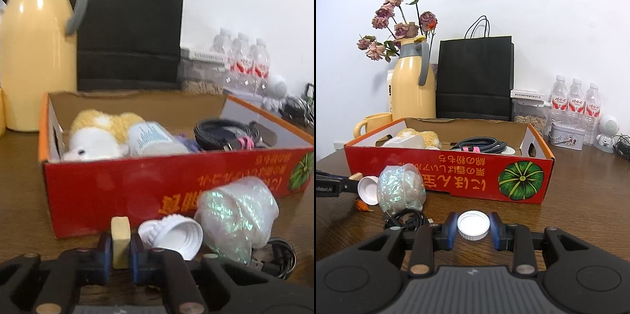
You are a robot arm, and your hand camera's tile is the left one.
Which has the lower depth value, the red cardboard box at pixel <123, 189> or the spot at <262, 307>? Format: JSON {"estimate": "spot at <262, 307>"}
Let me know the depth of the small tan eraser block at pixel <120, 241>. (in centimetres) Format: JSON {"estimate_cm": 12.6}
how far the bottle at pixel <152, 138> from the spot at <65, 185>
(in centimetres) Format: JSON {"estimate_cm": 8.7}
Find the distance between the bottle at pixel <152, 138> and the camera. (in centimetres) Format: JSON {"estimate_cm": 20.9}
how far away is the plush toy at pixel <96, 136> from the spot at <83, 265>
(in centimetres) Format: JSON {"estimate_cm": 17.2}
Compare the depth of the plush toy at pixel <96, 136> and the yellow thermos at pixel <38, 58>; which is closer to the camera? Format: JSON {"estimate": "plush toy"}
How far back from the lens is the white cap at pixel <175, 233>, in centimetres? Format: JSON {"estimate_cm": 15.1}
